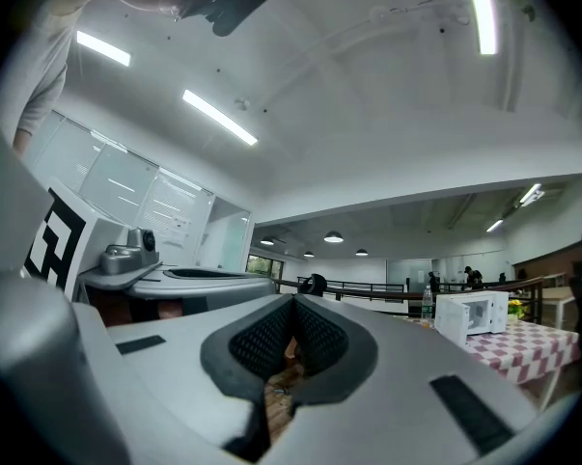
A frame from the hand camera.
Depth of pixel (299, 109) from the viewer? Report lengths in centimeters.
approx. 209.0 centimeters

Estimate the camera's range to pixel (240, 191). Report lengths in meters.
approx. 3.187 meters

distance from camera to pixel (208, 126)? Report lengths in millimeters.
approx. 2279 millimeters

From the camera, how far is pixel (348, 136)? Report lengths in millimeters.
approx. 2335 millimeters

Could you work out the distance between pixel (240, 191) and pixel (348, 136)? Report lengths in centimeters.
approx. 257.7 centimeters

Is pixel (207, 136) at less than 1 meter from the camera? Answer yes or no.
no

